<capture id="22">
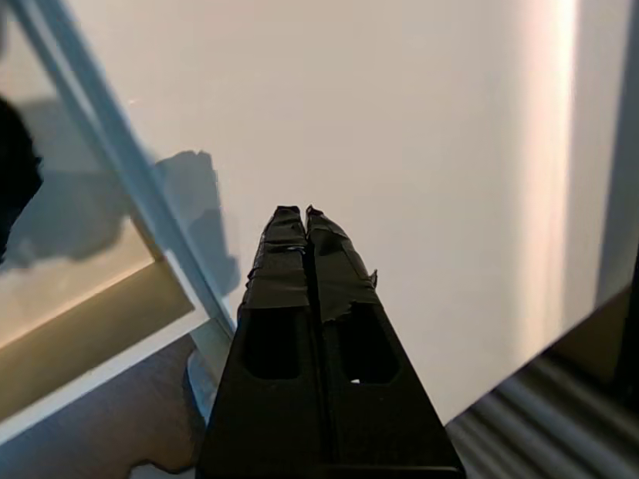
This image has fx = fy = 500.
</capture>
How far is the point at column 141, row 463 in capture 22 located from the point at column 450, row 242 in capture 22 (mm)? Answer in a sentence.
A string stretched from the point at column 141, row 463 in capture 22 to the point at column 450, row 242 in capture 22 would measure 711 millimetres.
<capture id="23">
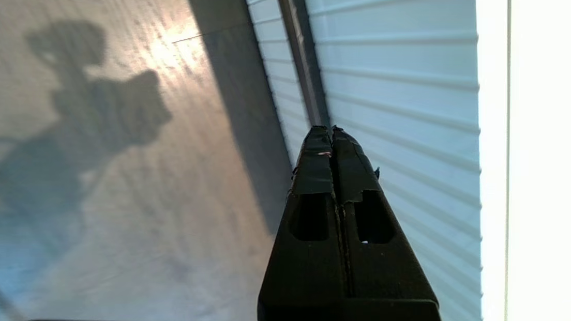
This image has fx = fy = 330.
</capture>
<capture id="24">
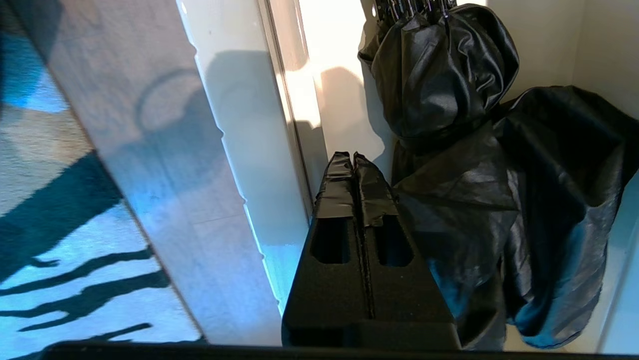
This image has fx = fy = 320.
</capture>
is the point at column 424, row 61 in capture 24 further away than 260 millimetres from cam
No.
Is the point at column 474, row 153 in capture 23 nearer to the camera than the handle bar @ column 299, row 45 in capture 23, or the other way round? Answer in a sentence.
Of the handle bar @ column 299, row 45 in capture 23 and the point at column 474, row 153 in capture 23, the lower depth value goes to the point at column 474, row 153 in capture 23.
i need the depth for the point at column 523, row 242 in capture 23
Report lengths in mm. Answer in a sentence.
The distance from the camera to the point at column 523, row 242 in capture 23 comes out to 183 millimetres.
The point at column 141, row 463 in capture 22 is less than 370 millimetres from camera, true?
No.
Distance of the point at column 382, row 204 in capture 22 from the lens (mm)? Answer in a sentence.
The point at column 382, row 204 in capture 22 sits 234 millimetres from the camera.
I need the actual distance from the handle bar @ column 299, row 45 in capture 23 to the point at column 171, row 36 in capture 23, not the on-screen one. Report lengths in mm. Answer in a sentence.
A string stretched from the handle bar @ column 299, row 45 in capture 23 to the point at column 171, row 36 in capture 23 would measure 279 millimetres.
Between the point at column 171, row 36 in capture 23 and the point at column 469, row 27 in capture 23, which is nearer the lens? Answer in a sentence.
Between the point at column 171, row 36 in capture 23 and the point at column 469, row 27 in capture 23, the nearer to the camera turns out to be the point at column 469, row 27 in capture 23.
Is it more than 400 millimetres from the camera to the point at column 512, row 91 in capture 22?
No.
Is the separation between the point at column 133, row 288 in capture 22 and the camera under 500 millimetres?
Yes.
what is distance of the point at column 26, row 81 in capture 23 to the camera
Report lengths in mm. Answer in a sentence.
The camera depth at the point at column 26, row 81 in capture 23 is 419 millimetres.
